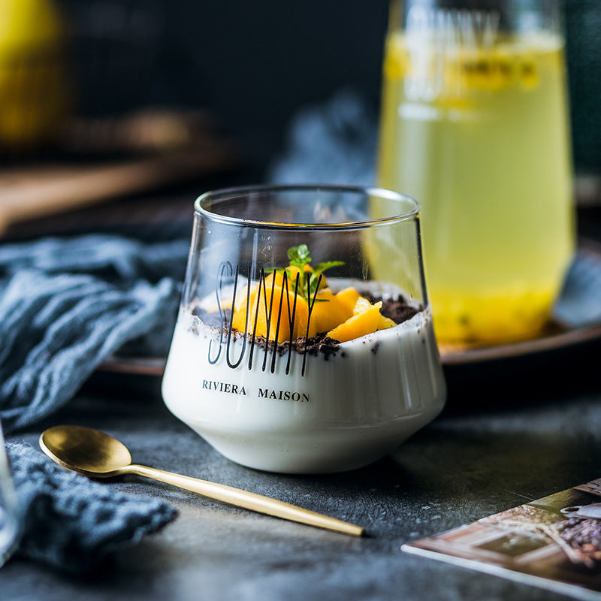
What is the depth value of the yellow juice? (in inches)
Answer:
22.3 in
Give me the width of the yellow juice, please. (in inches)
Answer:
3.1 in
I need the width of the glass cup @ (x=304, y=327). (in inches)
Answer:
3.8 in
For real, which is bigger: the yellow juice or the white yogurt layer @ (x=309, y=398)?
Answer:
the yellow juice
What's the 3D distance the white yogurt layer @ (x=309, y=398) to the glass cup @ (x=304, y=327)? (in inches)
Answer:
0.9 in
